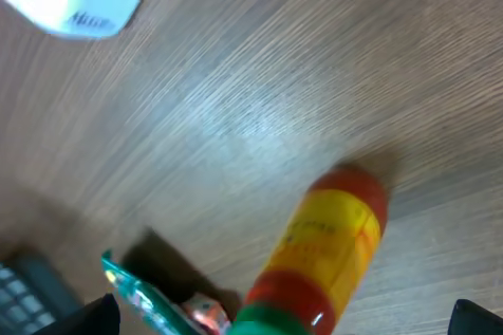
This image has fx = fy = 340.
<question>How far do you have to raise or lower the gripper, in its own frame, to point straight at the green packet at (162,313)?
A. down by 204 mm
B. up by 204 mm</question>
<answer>A.</answer>
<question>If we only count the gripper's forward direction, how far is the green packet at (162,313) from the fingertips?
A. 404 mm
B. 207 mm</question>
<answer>B.</answer>
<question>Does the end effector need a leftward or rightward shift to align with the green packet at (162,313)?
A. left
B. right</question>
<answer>A.</answer>
